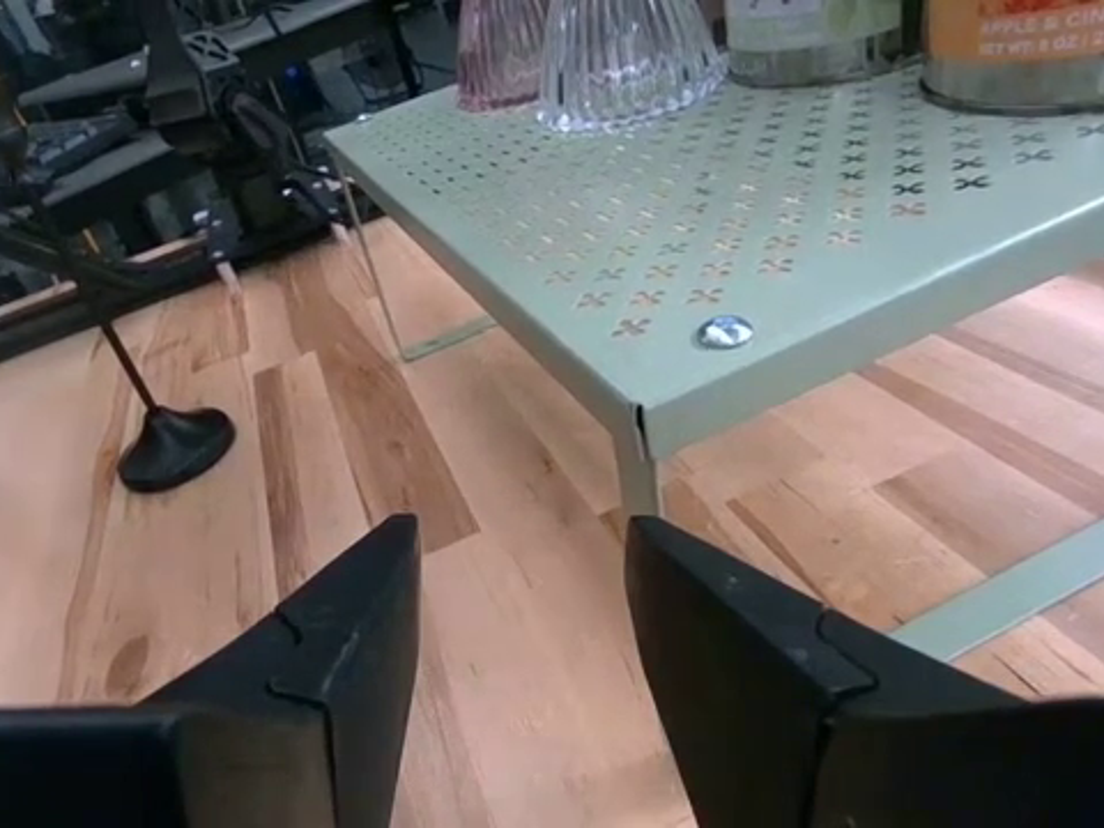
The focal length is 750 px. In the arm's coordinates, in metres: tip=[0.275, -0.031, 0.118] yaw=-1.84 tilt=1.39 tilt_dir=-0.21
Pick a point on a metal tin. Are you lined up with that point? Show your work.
Metal tin: at (801, 42)
Going straight down, the gripper lands: below the image
Error right in the image ≈ 0.103 m
Error up in the image ≈ 0.169 m
Image right, in the arm's axes = (cos(yaw), sin(yaw)) = (cos(-1.84), sin(-1.84)) = (-0.266, -0.964)
Image up, in the arm's axes = (-sin(yaw), cos(yaw)) = (0.964, -0.266)
Move = error right × image right + error up × image up = 0.103 × (-0.266, -0.964) + 0.169 × (0.964, -0.266) = (0.136, -0.144) m
New position = tip + move = (0.275, -0.031) + (0.136, -0.144) = (0.411, -0.175) m
Length of the move = √(0.136² + (-0.144)²) = 0.198 m
Lined up (within 0.02 m)? 0.198 ≥ 0.02, so no
